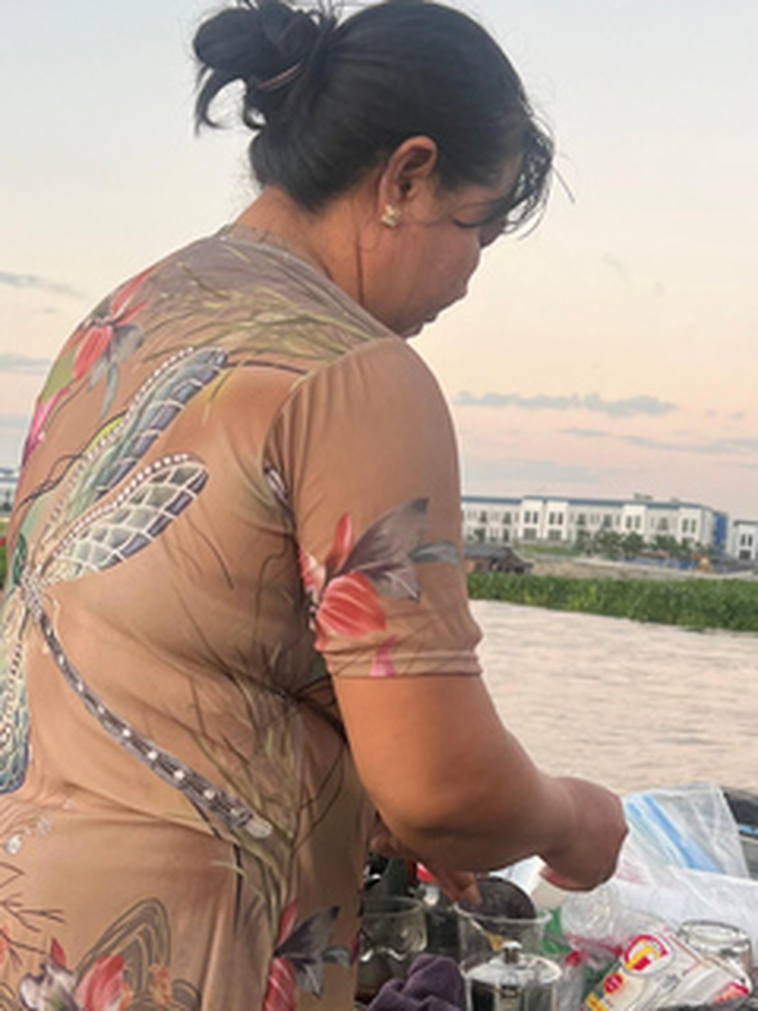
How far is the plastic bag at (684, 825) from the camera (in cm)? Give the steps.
Opposite edges: (625, 849), (742, 849)
Physical span ~ 19.0 cm
Apparent span = 742 - 625 = 117 px
Focal length ~ 1250 px
Distance = focal length * physical span / apparent span = 1250 * 19.0 / 117 = 203.0 cm
